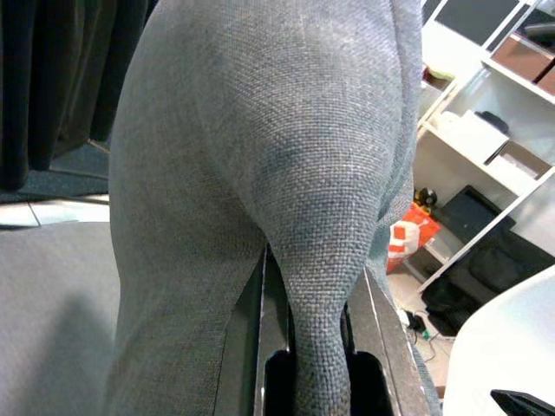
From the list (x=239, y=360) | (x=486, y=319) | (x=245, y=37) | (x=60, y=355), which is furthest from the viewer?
(x=486, y=319)

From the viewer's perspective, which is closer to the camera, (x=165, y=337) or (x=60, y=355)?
(x=165, y=337)

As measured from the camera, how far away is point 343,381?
0.065 m

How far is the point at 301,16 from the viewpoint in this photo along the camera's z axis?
90 mm

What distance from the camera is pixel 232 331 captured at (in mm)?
69

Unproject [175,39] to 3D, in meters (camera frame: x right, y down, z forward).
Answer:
(-0.034, -0.054, 0.115)

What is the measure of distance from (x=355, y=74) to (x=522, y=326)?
85.0 cm

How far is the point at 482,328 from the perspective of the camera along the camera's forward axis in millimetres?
799

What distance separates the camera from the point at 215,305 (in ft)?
0.365

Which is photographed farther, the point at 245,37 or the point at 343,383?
the point at 245,37

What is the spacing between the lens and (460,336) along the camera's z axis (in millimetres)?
815

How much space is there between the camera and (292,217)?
0.242ft

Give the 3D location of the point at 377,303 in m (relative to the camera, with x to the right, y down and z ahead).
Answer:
(0.020, 0.020, 0.073)

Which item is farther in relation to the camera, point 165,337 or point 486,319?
point 486,319

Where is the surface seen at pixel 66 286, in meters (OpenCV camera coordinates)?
(-0.276, 0.101, 0.456)

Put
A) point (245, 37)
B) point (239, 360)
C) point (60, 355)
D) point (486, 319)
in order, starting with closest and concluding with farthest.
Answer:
point (239, 360), point (245, 37), point (60, 355), point (486, 319)

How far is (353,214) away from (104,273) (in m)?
0.512

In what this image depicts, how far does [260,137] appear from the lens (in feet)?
0.270

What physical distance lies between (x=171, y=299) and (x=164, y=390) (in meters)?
0.030

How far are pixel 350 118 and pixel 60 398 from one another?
0.421 metres

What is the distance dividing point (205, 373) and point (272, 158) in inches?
2.51

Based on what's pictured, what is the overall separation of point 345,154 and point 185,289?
3.07 inches

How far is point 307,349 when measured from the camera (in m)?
0.067
